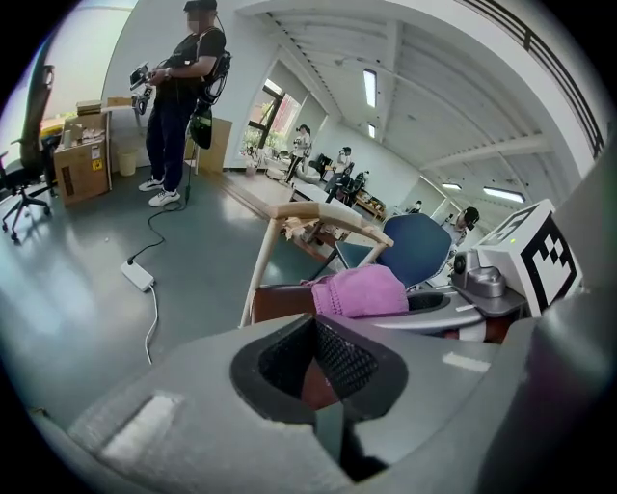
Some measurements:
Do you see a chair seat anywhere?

Yes

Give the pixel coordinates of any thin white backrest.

Can't see any thin white backrest

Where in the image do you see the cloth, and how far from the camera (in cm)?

(359, 290), 13 centimeters

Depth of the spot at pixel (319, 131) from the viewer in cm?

439

